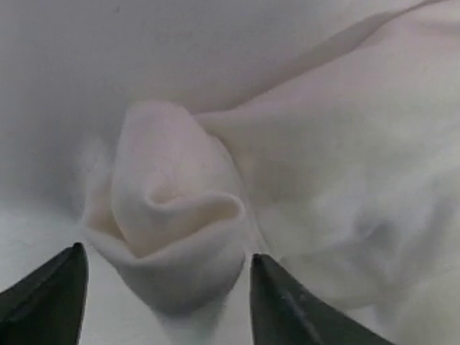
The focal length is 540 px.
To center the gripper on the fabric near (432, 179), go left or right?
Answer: right
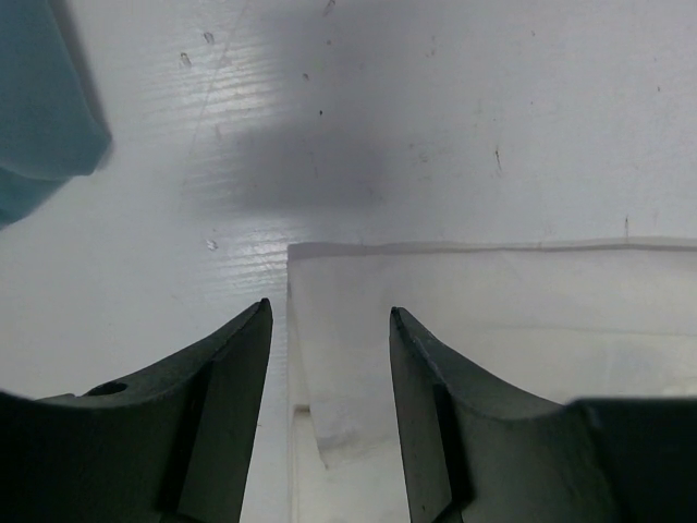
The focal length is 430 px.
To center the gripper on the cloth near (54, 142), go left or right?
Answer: left
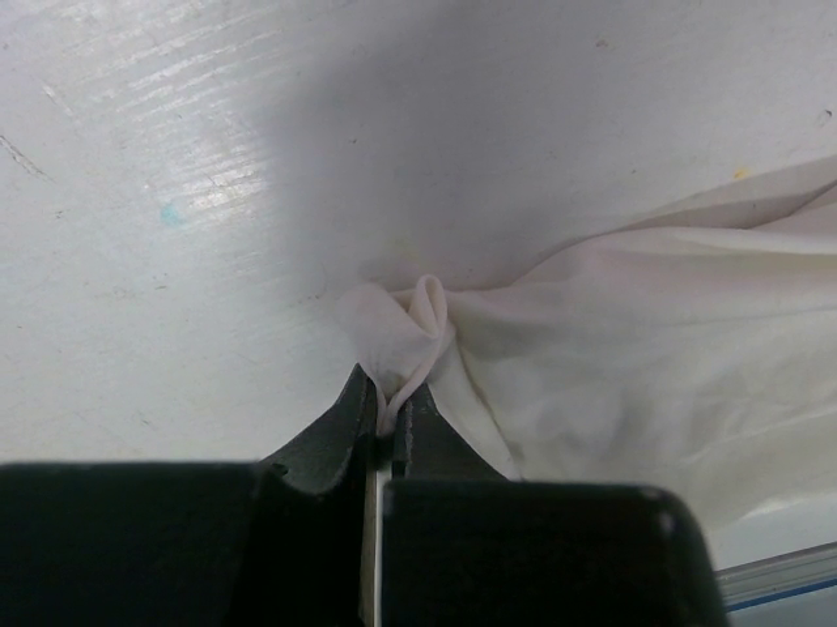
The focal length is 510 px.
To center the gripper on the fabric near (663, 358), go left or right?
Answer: right
